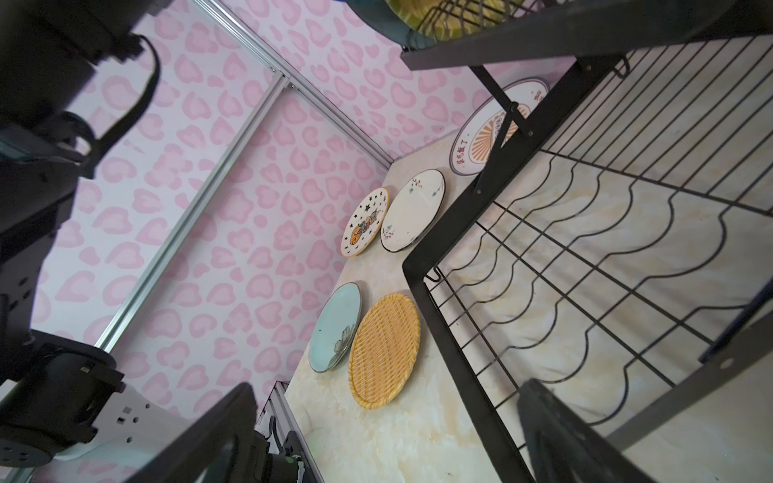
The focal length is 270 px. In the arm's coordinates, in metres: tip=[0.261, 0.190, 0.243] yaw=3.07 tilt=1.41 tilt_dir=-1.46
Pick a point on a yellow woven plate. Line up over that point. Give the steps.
Yellow woven plate: pixel (385, 347)
Going straight down, the gripper lands: below the image
Gap right in the image: about -0.246 m
Gap up in the image: about 0.207 m
Image right, in the arm's axes = (cos(yaw), sin(yaw)) = (cos(3.07), sin(3.07)) = (-0.997, 0.072)
Image up, in the arm's axes = (-sin(yaw), cos(yaw)) = (-0.072, -0.997)
Move = gap right * image right + gap up * image up = -0.246 * (-0.997, 0.072) + 0.207 * (-0.072, -0.997) = (0.230, -0.224) m
Goal = tip + move = (0.261, 0.190) + (0.230, -0.224) = (0.491, -0.034) m
Length of the move = sqrt(0.230^2 + (-0.224)^2) = 0.321 m
Lined up before the move (within 0.02 m)? 0.321 >= 0.02, so no
